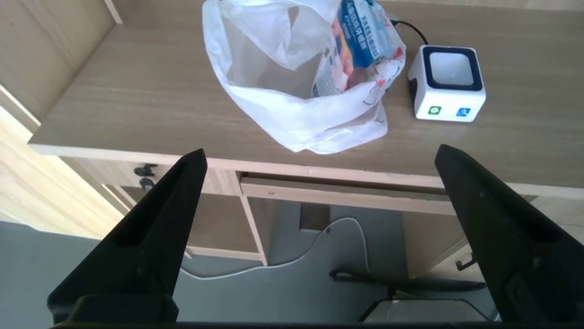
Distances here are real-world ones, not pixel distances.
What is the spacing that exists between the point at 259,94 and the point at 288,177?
0.21 m

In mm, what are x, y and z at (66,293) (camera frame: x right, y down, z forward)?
(-51, 27, 67)

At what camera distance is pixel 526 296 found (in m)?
0.08

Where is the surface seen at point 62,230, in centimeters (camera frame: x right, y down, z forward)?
(-79.6, 20.1, 101.9)

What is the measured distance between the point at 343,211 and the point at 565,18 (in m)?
0.82

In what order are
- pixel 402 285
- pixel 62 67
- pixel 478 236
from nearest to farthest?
1. pixel 478 236
2. pixel 62 67
3. pixel 402 285

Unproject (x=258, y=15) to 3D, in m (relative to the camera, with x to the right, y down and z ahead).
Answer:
(-0.057, -0.249, 0.477)

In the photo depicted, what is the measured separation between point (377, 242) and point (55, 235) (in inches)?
49.37

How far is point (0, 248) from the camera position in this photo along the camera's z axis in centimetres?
114.7

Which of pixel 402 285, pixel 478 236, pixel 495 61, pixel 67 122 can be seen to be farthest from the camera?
pixel 402 285

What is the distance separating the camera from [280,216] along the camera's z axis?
116.3 centimetres

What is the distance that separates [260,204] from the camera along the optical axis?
2.571ft

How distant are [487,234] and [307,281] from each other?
1008mm

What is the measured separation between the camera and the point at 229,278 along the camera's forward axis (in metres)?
1.04

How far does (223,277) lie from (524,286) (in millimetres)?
1067

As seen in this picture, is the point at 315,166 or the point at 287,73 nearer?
the point at 315,166

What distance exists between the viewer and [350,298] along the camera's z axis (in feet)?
3.31

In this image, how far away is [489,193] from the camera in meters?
0.09

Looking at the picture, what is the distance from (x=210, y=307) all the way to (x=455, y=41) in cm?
102.0

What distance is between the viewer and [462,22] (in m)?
0.66

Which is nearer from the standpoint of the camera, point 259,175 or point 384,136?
point 384,136

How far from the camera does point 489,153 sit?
1.515 feet
